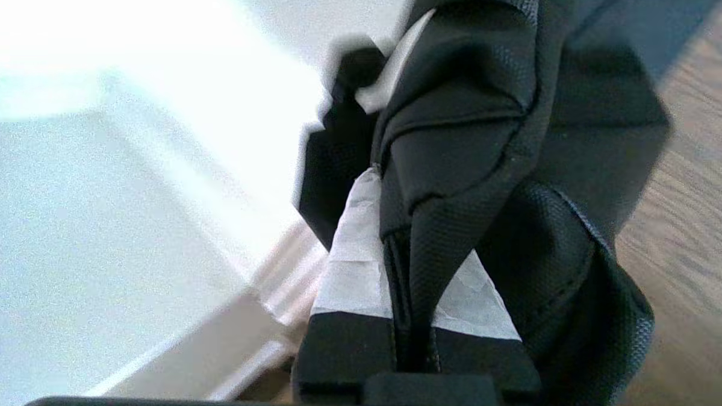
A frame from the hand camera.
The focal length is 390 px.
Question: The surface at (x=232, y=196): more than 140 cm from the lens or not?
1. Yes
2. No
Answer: 2.

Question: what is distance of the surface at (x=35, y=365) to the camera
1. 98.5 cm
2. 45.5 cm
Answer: 2.

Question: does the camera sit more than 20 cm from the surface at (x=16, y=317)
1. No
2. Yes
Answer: 2.

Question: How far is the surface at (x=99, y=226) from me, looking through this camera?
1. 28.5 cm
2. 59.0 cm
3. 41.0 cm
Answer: 2.

